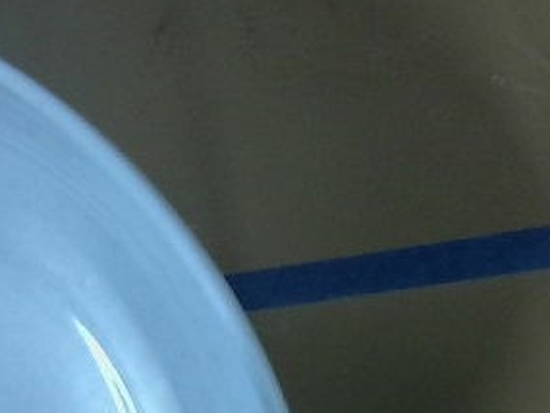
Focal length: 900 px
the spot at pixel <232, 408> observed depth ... 195 millimetres.
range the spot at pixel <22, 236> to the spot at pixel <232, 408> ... 61 millimetres.
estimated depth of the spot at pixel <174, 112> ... 217 millimetres.
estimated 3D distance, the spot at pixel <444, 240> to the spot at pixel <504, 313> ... 22 millimetres.
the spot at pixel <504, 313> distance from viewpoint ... 212 millimetres.
